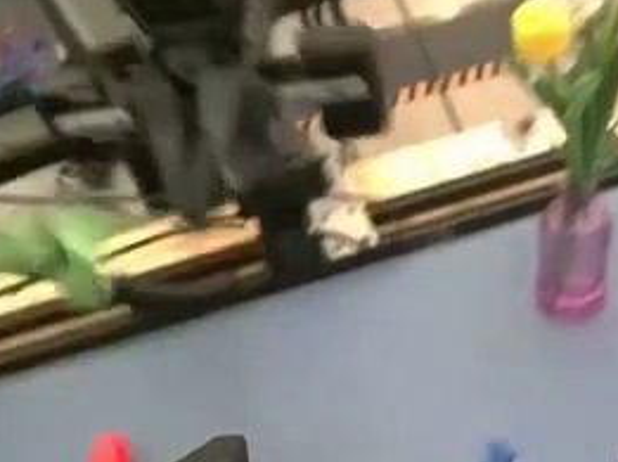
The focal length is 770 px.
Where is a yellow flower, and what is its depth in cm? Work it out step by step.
Location: (543, 17)
Edges: (512, 28), (571, 28)
Size in the image = 571 - 512 = 59 px
Actual size ≈ 3.5 cm
Depth = focal length * actual size / size in the image = 770 * 3.5 / 59 = 45.7 cm
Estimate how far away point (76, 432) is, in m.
0.696
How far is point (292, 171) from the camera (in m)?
0.690
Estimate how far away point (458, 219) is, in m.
0.802
